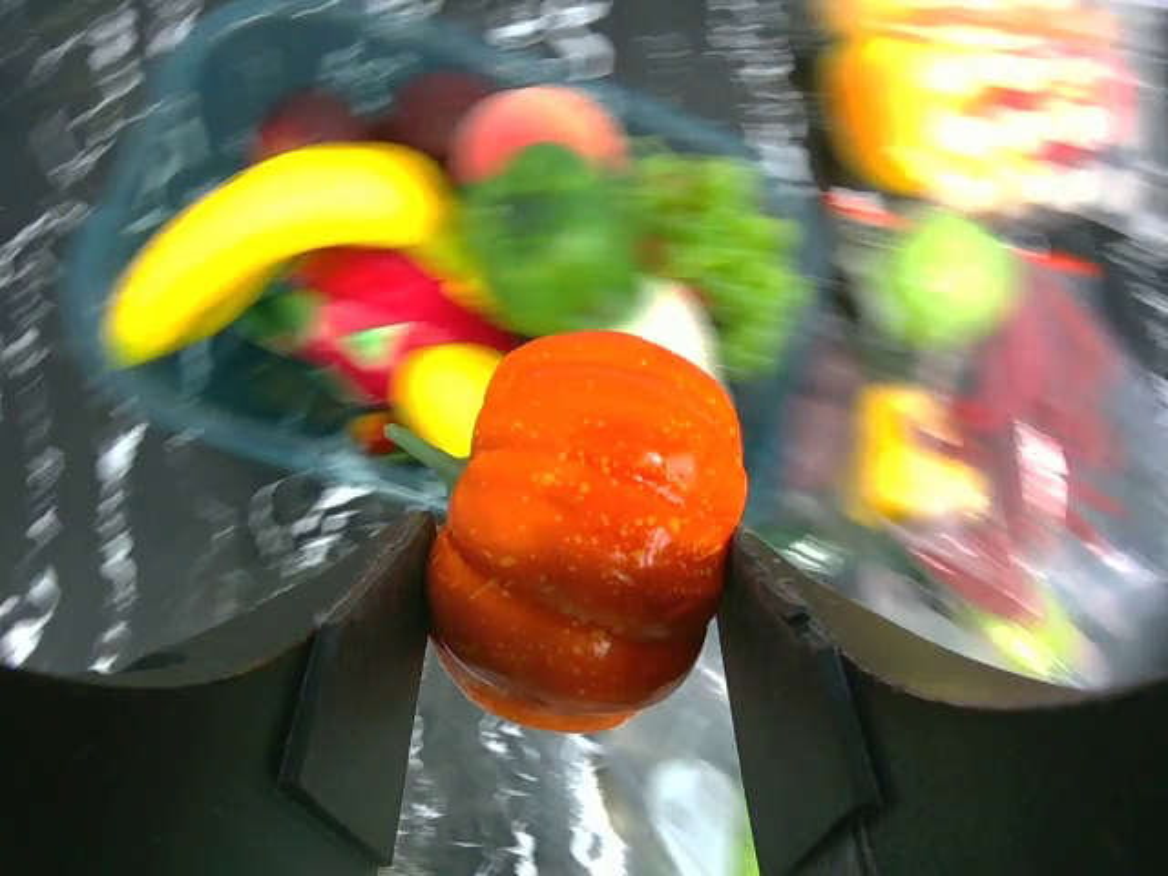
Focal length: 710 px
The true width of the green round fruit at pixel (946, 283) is 3.0 inches.
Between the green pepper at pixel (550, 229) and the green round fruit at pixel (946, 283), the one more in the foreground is the green pepper.
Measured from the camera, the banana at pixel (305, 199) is 11.3 inches away.
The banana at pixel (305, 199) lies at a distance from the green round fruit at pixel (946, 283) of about 13.4 inches.
